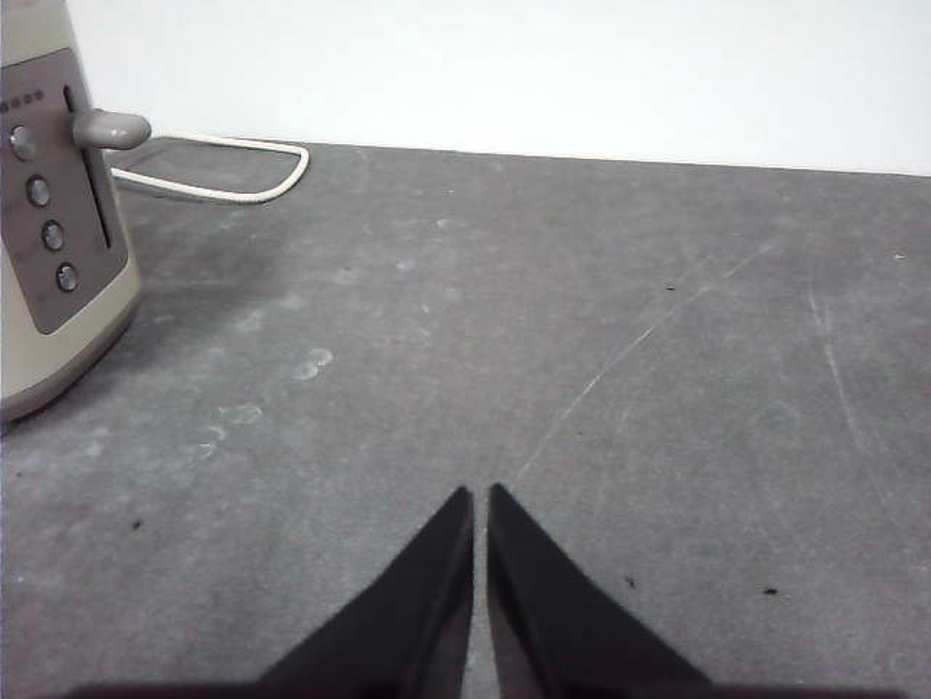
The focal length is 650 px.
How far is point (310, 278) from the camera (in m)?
0.45
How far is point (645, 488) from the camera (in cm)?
29.4
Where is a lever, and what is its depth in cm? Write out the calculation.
Position in the image: (108, 128)
Edge pixels: (110, 149), (112, 112)
Apparent size = sqrt((112 - 110)**2 + (149 - 112)**2) = 37 px
Physical size ~ 1.8 cm
Distance from the camera = focal length * physical size / apparent size = 650 * 1.8 / 37 = 31.6 cm
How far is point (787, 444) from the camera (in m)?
0.32
